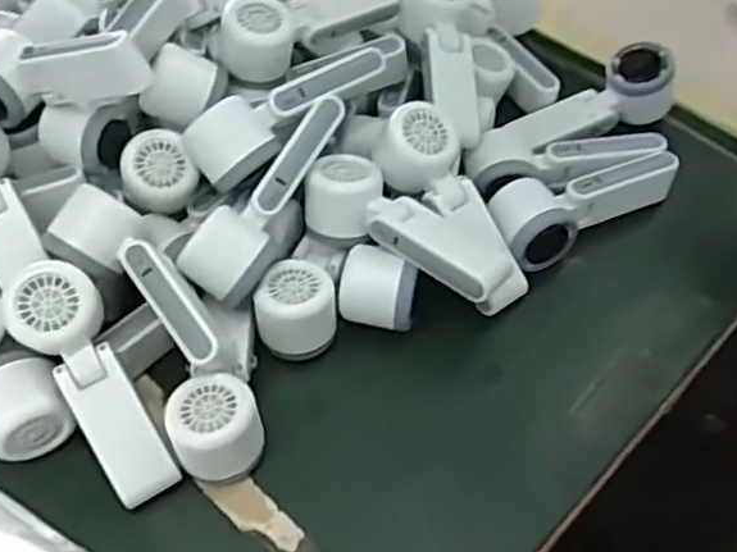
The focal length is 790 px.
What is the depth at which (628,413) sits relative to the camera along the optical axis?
0.54 m

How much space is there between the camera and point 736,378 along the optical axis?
4.075ft

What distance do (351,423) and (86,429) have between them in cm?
17.4

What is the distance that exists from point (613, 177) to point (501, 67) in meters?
0.15

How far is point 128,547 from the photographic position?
1.660 ft

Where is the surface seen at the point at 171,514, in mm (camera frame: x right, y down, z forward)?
(-130, 157, 519)

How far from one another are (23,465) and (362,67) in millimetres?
375

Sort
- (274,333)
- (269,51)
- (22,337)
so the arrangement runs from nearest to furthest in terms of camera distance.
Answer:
1. (22,337)
2. (274,333)
3. (269,51)

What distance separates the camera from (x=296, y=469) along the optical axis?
0.53 metres

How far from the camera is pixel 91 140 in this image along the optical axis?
59.2cm

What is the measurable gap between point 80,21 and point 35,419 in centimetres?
33.0

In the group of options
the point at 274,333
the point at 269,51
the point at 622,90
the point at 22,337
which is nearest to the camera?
the point at 22,337

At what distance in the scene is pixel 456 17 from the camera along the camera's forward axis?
662 mm

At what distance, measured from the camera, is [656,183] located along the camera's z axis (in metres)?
0.64

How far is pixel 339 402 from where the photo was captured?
0.56 metres

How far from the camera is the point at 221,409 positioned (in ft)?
1.65

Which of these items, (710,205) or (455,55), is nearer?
(455,55)

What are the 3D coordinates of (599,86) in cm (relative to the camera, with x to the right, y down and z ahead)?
(21.3, -17.5, 72.3)

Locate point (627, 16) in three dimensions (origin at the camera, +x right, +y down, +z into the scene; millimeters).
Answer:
(316, -317, 951)

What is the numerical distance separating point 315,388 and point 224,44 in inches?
11.07

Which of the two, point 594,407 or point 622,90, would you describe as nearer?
point 594,407

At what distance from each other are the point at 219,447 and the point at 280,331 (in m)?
0.10

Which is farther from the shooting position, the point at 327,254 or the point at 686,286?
the point at 686,286
